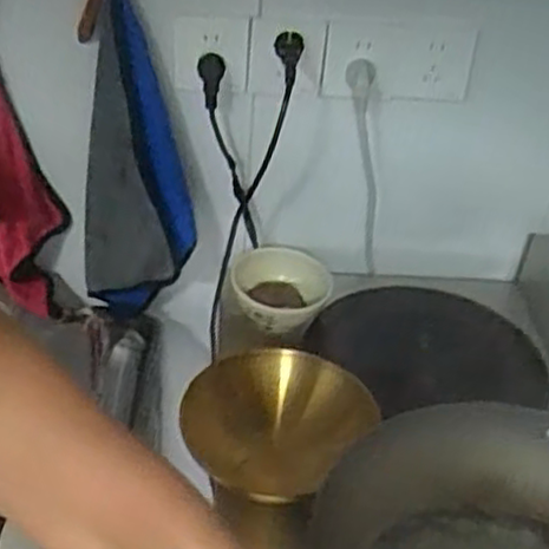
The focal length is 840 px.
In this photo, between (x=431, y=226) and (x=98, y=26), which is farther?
(x=431, y=226)

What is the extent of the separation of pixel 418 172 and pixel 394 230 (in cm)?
9.0

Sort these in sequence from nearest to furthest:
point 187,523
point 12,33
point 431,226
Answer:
1. point 187,523
2. point 12,33
3. point 431,226

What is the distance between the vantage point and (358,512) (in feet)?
2.50

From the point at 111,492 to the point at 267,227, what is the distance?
79.9cm

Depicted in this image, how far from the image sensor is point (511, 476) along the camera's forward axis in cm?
78.4

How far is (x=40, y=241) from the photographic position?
43.53 inches

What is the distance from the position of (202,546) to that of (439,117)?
31.20 inches

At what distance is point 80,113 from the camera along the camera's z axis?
0.99 m

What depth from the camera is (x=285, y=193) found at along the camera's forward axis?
1.12 meters

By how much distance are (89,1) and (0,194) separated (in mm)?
281

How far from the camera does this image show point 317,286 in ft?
3.48

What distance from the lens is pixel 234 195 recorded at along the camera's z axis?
108.3cm

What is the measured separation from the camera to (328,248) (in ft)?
3.77

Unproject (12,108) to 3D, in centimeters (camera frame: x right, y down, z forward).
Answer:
(-31.4, -20.0, 100.4)

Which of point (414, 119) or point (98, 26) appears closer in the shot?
point (98, 26)

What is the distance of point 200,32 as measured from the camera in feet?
3.18

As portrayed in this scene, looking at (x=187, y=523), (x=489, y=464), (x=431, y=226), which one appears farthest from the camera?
(x=431, y=226)

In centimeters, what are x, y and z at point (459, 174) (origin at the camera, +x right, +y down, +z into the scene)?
(24.1, -13.0, 110.6)

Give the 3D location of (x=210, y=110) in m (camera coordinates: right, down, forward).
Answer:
(-0.076, -0.196, 1.009)

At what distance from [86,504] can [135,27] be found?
0.70m

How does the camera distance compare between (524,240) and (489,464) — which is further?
(524,240)

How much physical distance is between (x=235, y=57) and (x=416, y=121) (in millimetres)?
238
